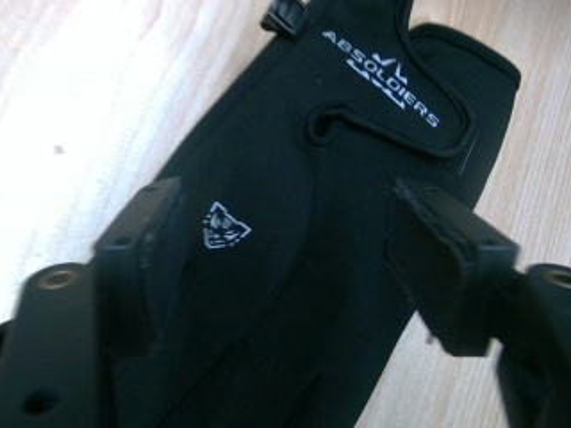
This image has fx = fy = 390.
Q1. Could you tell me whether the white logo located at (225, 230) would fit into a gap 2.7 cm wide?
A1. Yes.

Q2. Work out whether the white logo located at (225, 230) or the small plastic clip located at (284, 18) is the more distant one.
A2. The small plastic clip.

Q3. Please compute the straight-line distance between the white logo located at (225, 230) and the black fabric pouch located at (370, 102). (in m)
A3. 0.069 m.

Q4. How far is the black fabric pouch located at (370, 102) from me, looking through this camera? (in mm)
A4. 133 mm.

